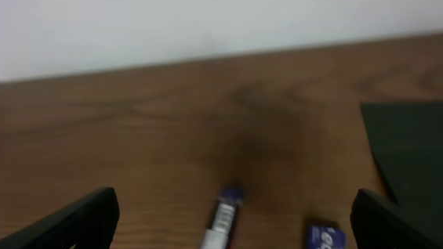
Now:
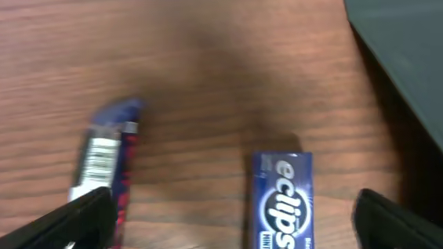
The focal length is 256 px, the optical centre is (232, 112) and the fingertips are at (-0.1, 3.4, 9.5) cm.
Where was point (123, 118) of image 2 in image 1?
[237, 195]
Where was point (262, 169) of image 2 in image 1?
[313, 236]
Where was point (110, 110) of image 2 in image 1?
[229, 190]
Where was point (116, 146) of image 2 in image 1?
[232, 210]
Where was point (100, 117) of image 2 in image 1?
[224, 193]
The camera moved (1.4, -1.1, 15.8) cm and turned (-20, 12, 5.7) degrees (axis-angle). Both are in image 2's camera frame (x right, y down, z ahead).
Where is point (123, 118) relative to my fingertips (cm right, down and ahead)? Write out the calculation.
Same point in image 1: (237, 195)
Lens distortion: small
Without the rotation = (237, 195) rotated by (20, -12, -5.7) degrees = (187, 105)
Shift in x = 187 - 123 = 64 px
Pixels from centre = 187 - 232 = -45 px
Depth = (focal length * move right - pixels from centre * move ahead) / shift = (256 * 1.4 - (-45) * 15.8) / 64 = (358.4 - (-711)) / 64 = 1069.4 / 64 = 16.7 cm
Right of the camera = (x - centre x) * depth / focal length = (123 - 232) * 16.7 / 256 = -7.1 cm
Down from the camera = (y - centre y) * depth / focal length = (118 - 112) * 16.7 / 256 = 0.4 cm
From the fingertips = (right, down, depth) - fingertips = (-7.1, 0.4, 16.7) - (-0.1, 3.4, 9.5) = (-7.0, -3.0, 7.2) cm
Between the fingers? no
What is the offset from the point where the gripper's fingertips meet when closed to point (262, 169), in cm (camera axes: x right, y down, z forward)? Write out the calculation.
Same point in image 1: (313, 236)
Lens distortion: small, but the parallax is too slight for a reliable depth
Depth: about 16.0 cm
Right of the camera = (x - centre x) * depth / focal length = (262 - 232) * 16.0 / 256 = 1.9 cm
Down from the camera = (y - centre y) * depth / focal length = (169 - 112) * 16.0 / 256 = 3.6 cm
From the fingertips = (right, down, depth) - fingertips = (1.9, 3.6, 16.0) - (-0.1, 3.4, 9.5) = (2.0, 0.2, 6.5) cm
Between the fingers? no
